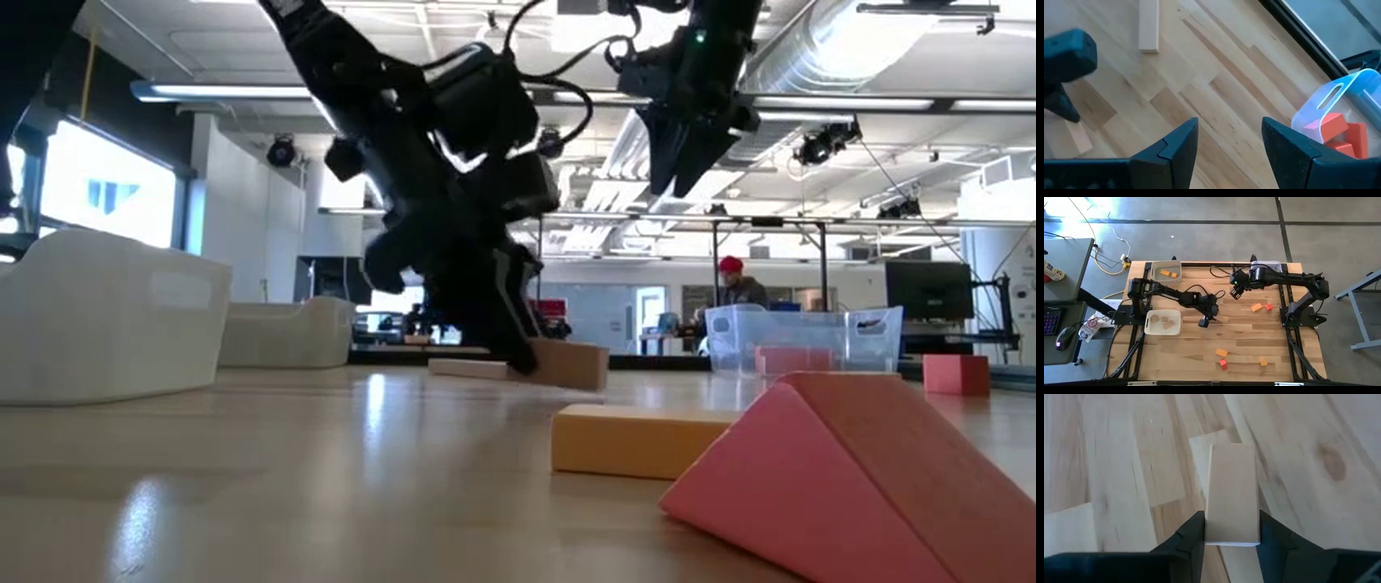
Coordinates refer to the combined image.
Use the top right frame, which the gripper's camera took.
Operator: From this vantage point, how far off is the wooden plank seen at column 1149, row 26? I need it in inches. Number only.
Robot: 10.9
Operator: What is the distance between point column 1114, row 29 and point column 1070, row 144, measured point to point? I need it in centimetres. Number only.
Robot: 19.1
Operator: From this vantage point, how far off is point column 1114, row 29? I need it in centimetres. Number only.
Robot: 27.9
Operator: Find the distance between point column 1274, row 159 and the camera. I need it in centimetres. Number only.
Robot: 8.7
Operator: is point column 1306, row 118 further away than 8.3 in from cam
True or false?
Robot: True
